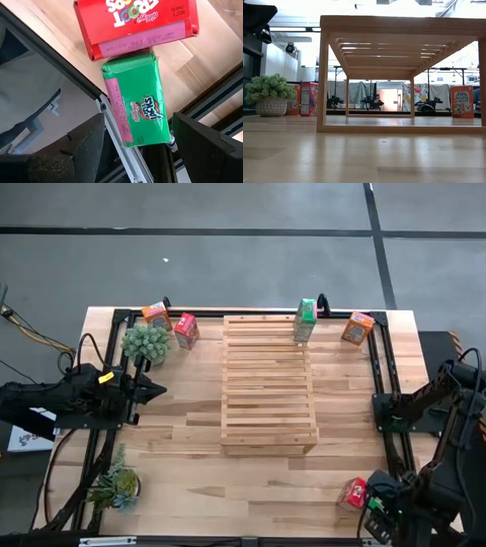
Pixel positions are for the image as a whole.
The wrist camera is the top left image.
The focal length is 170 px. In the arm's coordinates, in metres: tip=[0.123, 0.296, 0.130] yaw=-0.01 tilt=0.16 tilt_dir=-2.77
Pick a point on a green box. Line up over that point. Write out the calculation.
Green box: pixel (138, 103)
Spot straight below the gripper: (142, 103)
Error right in the image ≈ -0.004 m
Error up in the image ≈ 0.001 m
Image right, in the arm's axes = (cos(yaw), sin(yaw)) = (cos(-0.01), sin(-0.01)) = (1.000, -0.010)
Image up, in the arm's axes = (-sin(yaw), cos(yaw)) = (0.010, 1.000)
Move = error right × image right + error up × image up = -0.004 × (1.000, -0.010) + 0.001 × (0.010, 1.000) = (-0.004, 0.001) m
Goal = tip + move = (0.123, 0.296) + (-0.004, 0.001) = (0.119, 0.297) m
Distance to move = √((-0.004)² + 0.001²) = 0.004 m
Already lined up (within 0.02 m)? 0.004 < 0.02, so yes
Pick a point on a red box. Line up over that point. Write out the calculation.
Red box: pixel (134, 21)
Spot straight below the gripper: (142, 103)
Error right in the image ≈ -0.008 m
Error up in the image ≈ 0.059 m
Image right, in the arm's axes = (cos(yaw), sin(yaw)) = (cos(-0.01), sin(-0.01)) = (1.000, -0.010)
Image up, in the arm's axes = (-sin(yaw), cos(yaw)) = (0.010, 1.000)
Move = error right × image right + error up × image up = -0.008 × (1.000, -0.010) + 0.059 × (0.010, 1.000) = (-0.007, 0.059) m
Goal = tip + move = (0.123, 0.296) + (-0.007, 0.059) = (0.116, 0.355) m
Distance to move = √((-0.007)² + 0.059²) = 0.059 m
Already lined up (within 0.02 m)? 0.059 ≥ 0.02, so no
